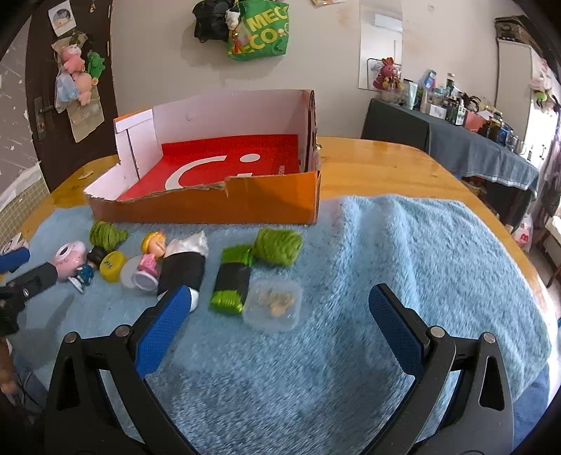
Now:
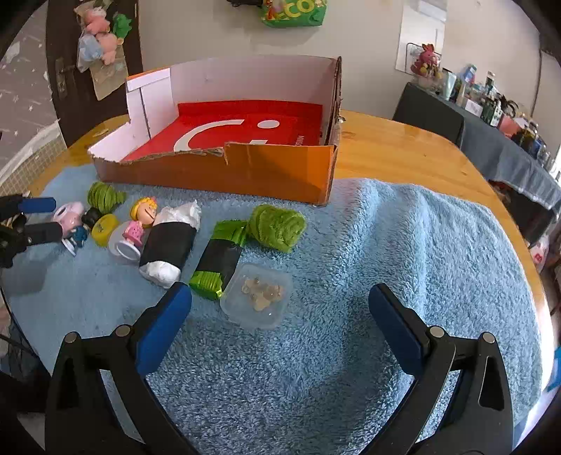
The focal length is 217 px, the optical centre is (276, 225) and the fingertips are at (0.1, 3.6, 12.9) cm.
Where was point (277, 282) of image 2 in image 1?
[288, 291]
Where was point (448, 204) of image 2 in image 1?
[423, 206]
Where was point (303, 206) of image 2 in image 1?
[295, 227]
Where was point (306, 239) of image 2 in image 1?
[304, 253]
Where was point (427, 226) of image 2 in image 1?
[406, 227]
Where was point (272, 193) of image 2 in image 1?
[267, 219]
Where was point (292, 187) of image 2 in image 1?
[285, 211]
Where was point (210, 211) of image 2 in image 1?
[214, 240]
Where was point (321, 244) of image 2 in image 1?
[318, 255]
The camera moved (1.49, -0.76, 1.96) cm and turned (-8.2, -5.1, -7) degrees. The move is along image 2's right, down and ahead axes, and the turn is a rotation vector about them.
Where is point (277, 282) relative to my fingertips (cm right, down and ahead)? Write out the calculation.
In image 1: (288, 291)
Lens distortion: small
Corrected for the turn = (288, 291) rotated by (8.2, 5.1, 7) degrees = (301, 261)
Disparity in x = 301 - 277 = 24 px
Pixels from centre = 301 - 276 = 25 px
Depth = (focal length × move right - pixels from centre × move ahead) / disparity = (217 × 1.49 - 25 × 1.96) / 24 = (323.33 - 49) / 24 = 274.33 / 24 = 11.4 cm
Right of the camera = (x - centre x) × depth / focal length = (277 - 276) × 11.4 / 217 = 0.1 cm
Down from the camera = (y - centre y) × depth / focal length = (282 - 225) × 11.4 / 217 = 3.0 cm
Offset = (right, down, depth) - fingertips = (0.1, 3.0, 11.4) - (0.1, 3.6, 12.9) = (0.0, -0.6, -1.5) cm
Would the fingertips close on that exact spot? yes
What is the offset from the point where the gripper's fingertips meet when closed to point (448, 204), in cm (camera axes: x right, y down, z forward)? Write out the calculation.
In image 1: (423, 206)
Lens distortion: too large to triangulate
Depth by eye ≈ 15.1 cm
Right of the camera ≈ 15.8 cm
Down from the camera ≈ -1.9 cm
Offset = (right, down, depth) - fingertips = (15.8, -1.9, 15.1) - (0.1, 3.6, 12.9) = (15.7, -5.5, 2.2) cm
Would the fingertips close on that exact spot? no
